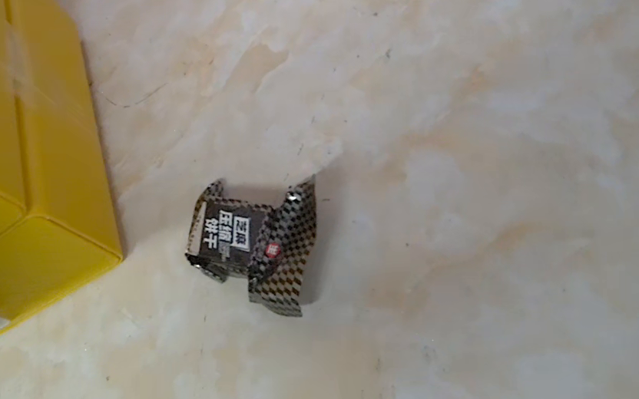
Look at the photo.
**Let me check the distance from the spot at [4, 209] to the spot at [299, 311]. (Unit: mm)**
143

**I'm trying to tell which is farther from the camera, the spot at [131, 226] or the spot at [299, 311].**
spot at [131, 226]

**please estimate depth for the spot at [549, 18]
(Unit: mm)**
275

**how far apart the spot at [549, 18] and the spot at [131, 226]
(Unit: mm)**
244

**Is the spot at [4, 209] nearer the camera than the spot at [95, 262], or is it the reverse?**
spot at [4, 209]

**Distance of the spot at [395, 294] from the lens in mm?**
245

**How far is the spot at [461, 308] from where the picture was taken in mm?**
235

